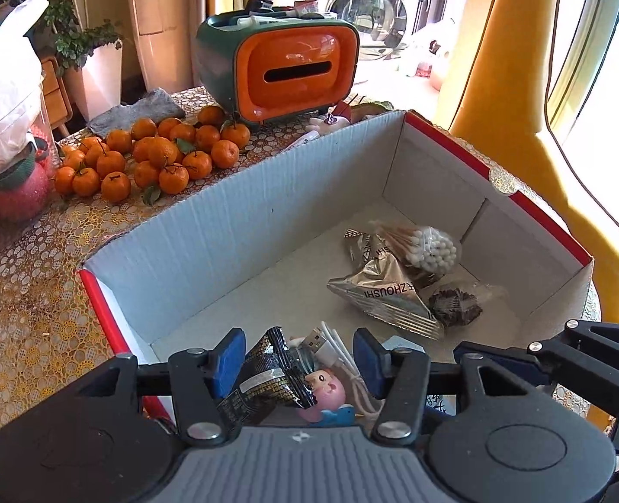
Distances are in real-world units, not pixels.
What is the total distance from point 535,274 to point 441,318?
0.098 m

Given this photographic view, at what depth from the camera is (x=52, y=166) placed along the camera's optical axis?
300 millimetres

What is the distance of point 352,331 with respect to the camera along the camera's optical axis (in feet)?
0.815

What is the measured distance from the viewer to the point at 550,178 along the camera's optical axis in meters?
0.483

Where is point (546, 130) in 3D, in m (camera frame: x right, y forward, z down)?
(0.476, 0.486, -0.242)

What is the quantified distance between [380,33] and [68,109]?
65.76 inches

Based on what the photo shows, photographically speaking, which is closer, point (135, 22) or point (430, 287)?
point (430, 287)

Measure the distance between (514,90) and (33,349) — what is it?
0.782m

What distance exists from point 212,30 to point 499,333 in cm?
46.2

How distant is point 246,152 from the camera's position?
38.1 cm

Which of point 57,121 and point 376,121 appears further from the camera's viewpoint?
point 57,121

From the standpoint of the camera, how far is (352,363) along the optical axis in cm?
20.6

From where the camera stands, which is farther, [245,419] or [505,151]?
[505,151]

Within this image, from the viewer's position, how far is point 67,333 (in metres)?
0.220

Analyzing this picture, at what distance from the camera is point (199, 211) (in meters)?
0.182

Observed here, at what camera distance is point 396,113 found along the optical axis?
10.04 inches

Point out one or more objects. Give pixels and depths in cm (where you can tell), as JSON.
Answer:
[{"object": "grey cloth", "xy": [138, 109], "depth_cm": 43.1}, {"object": "yellow chair", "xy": [518, 99], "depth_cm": 46.2}, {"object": "white USB cable", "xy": [337, 345]}, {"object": "cardboard box", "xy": [303, 199], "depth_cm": 24.7}, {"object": "black snack packet", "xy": [267, 376], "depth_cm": 18.1}, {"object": "orange-and-green tissue holder", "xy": [289, 73], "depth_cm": 36.3}]

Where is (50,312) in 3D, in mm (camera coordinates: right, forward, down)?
(-243, 228, 57)
